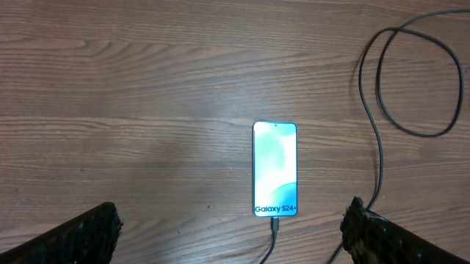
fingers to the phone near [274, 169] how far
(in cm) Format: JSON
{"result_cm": 31.1}
